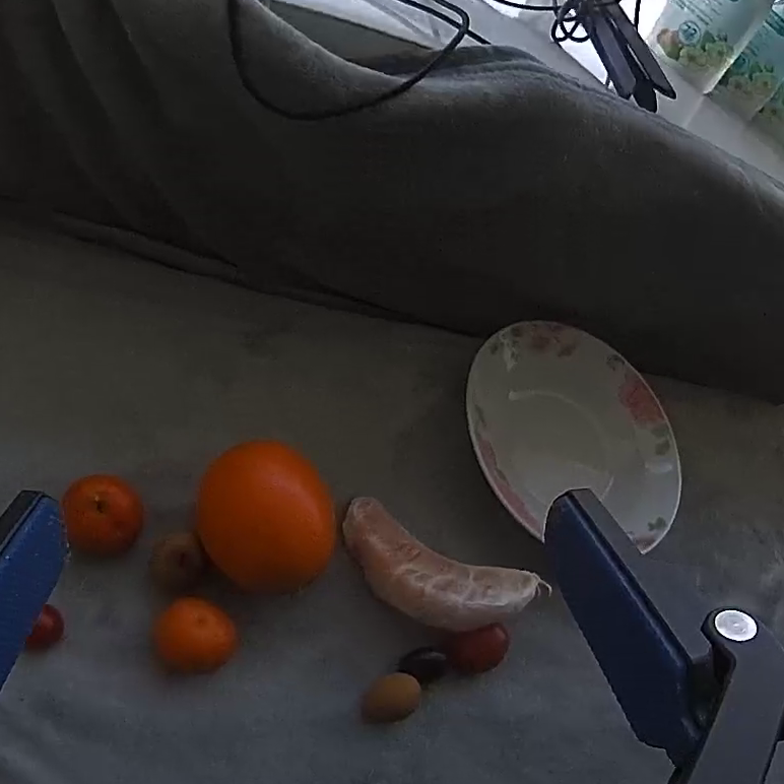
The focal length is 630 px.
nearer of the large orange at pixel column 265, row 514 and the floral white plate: large orange
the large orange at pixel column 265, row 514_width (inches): 2.5
